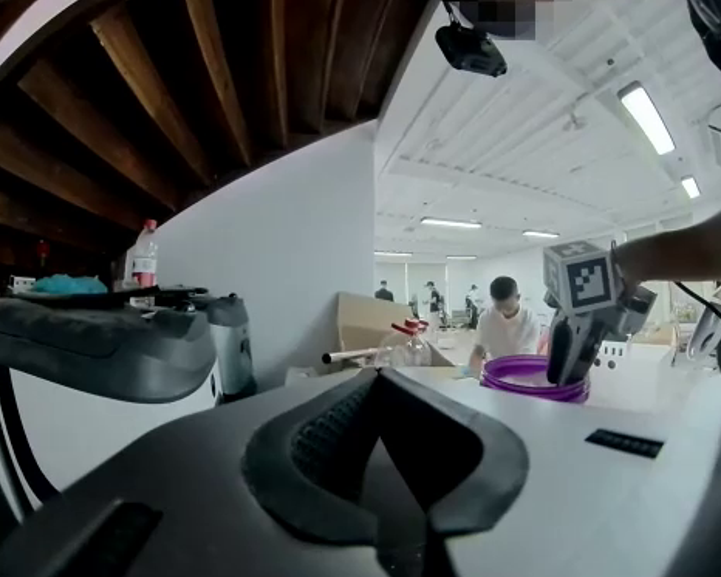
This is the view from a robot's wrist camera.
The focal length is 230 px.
Question: Based on this photo, what's the distance between the spot at [274, 118] and the spot at [560, 166] in meters?
Answer: ~3.07 m.

Question: Which of these is closer to the viewer: the spot at [274, 118] or the spot at [475, 249]?
Answer: The spot at [274, 118].

Question: Can you tell if the spot at [345, 355] is closer to the camera than the spot at [430, 183]?
Answer: Yep.

Question: Can you measure the spot at [345, 355] to the spot at [475, 249] in meters?
Answer: ~4.83 m.

Question: Camera distance of the spot at [477, 279] in meters?
Answer: ~5.57 m.

Question: Can you measure the spot at [387, 116] to the spot at [430, 183] in meters?
Answer: ~1.39 m.

Question: Pick the farther one: the spot at [387, 116] or the spot at [560, 166].
Answer: The spot at [560, 166].

